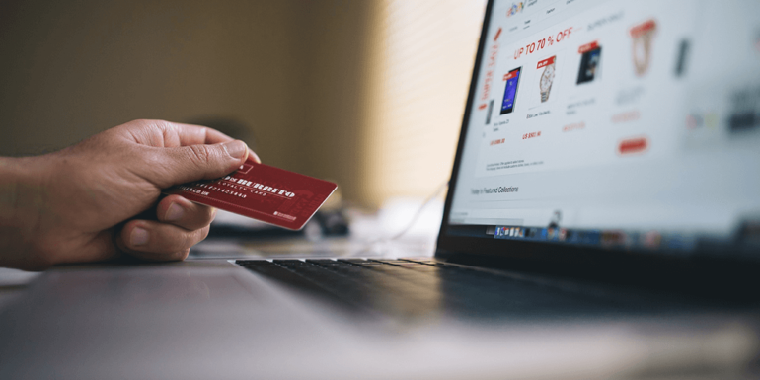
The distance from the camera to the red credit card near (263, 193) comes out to 29.0 centimeters.
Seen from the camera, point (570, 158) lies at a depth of 23.0 centimeters.
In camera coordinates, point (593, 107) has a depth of 22.3 centimeters.
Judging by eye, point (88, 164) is 27.4 centimeters from the camera.
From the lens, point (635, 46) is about 21.2 centimeters away.
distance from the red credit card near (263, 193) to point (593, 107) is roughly 16.5 centimeters
